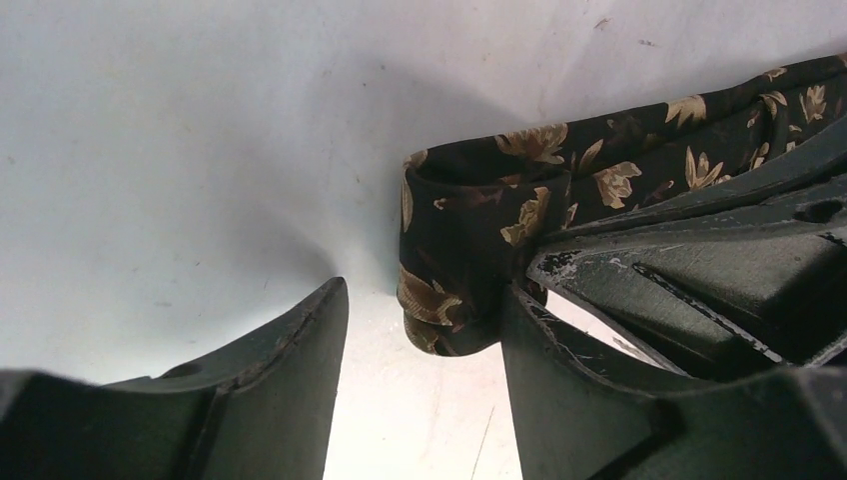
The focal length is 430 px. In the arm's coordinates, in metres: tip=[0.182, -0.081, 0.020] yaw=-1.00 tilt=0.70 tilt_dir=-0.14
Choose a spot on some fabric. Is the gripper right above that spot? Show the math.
Fabric: pixel (674, 142)
Going straight down, the gripper lands at: (419, 291)
Offset right in the picture ≈ 0.142 m
Offset up in the picture ≈ 0.040 m
Picture right, in the arm's axes = (cos(yaw), sin(yaw)) = (cos(-1.00), sin(-1.00)) = (0.540, -0.841)
Picture up, in the arm's axes = (-sin(yaw), cos(yaw)) = (0.841, 0.540)
Move = offset right × picture right + offset up × picture up = 0.142 × (0.540, -0.841) + 0.040 × (0.841, 0.540) = (0.110, -0.098) m
Goal = tip + move = (0.182, -0.081) + (0.110, -0.098) = (0.292, -0.179) m
Distance to move = √(0.110² + (-0.098)²) = 0.147 m
Lined up (within 0.02 m)? 0.147 ≥ 0.02, so no
